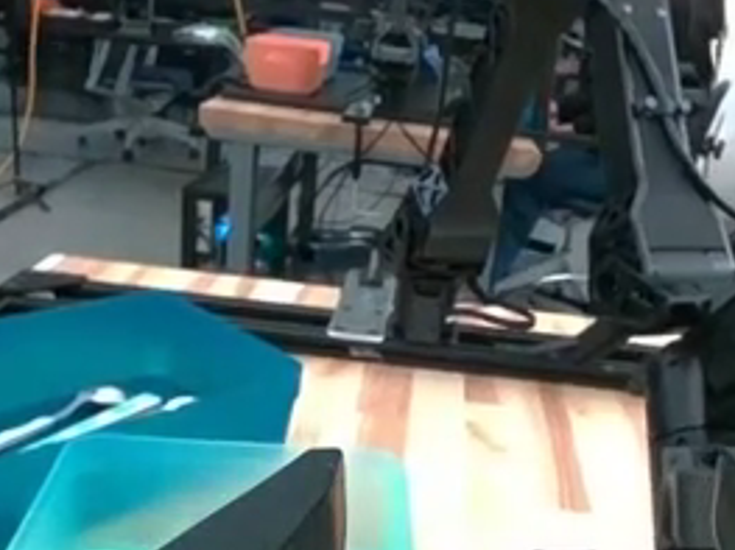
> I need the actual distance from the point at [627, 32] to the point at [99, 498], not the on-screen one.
15.3 inches
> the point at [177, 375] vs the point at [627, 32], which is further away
the point at [177, 375]
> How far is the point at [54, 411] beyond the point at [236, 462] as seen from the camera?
6.1 inches
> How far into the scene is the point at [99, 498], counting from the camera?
19.8 inches
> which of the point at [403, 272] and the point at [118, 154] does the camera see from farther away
the point at [118, 154]
